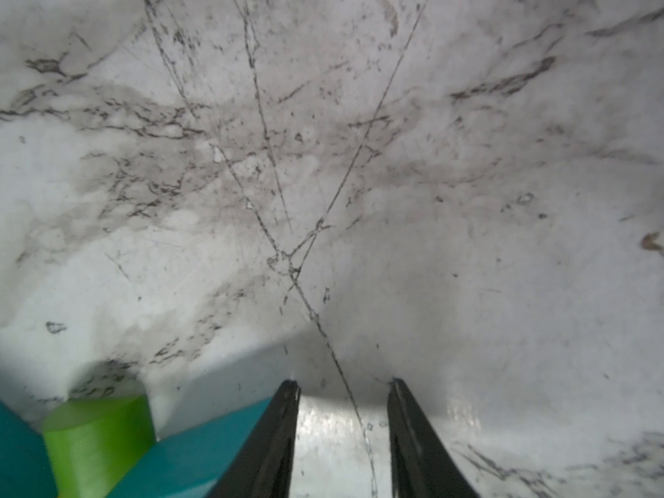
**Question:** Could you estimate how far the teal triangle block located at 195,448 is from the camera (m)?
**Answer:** 0.095

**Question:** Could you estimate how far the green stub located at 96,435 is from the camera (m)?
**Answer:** 0.096

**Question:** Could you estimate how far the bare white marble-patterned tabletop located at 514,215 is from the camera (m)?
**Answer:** 0.083

